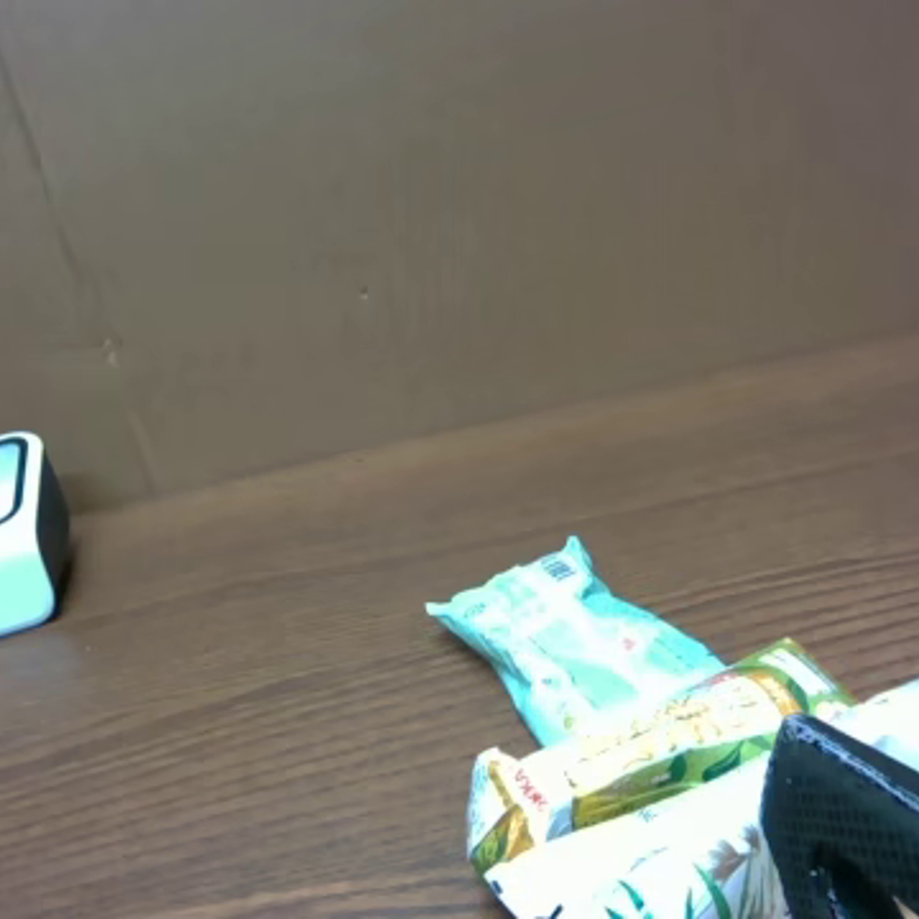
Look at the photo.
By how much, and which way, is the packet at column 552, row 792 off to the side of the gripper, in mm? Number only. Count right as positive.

+59

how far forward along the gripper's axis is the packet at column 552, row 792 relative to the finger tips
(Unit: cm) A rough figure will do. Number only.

12

